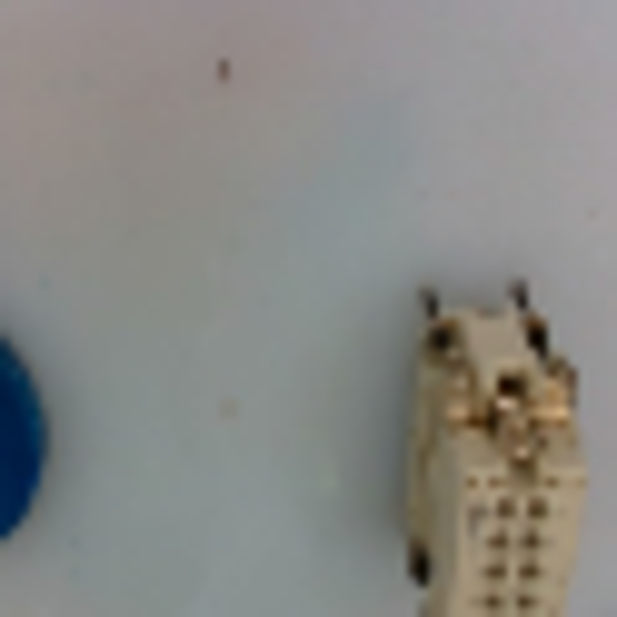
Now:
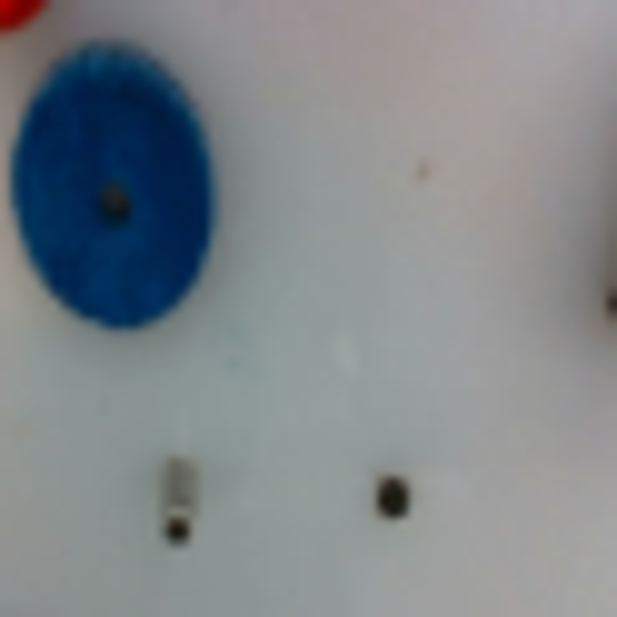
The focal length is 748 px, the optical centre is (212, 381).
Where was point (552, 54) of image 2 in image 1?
out of view
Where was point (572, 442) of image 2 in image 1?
out of view
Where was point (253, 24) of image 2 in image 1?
out of view
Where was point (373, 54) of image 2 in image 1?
out of view
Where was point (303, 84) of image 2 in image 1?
out of view
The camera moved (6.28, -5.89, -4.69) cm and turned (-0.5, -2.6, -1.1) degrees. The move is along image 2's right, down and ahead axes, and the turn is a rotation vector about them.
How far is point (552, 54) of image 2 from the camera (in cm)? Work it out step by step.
In image 1: out of view, so can't triangulate
Estimated depth ≈ 29.7 cm
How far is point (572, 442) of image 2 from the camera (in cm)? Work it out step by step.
In image 1: out of view, so can't triangulate
Estimated depth ≈ 35.7 cm
